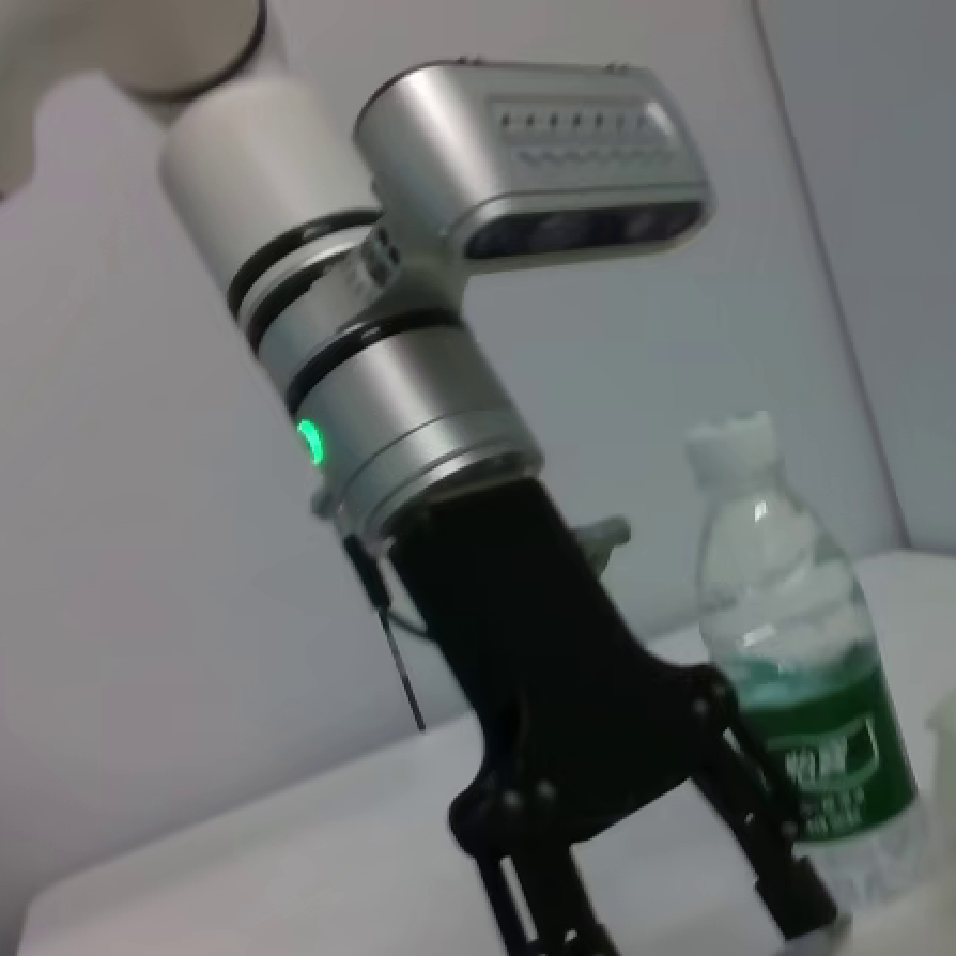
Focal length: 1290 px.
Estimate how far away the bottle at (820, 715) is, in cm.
45.5
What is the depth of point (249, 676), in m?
0.811
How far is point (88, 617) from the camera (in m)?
0.771
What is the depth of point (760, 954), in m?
0.447
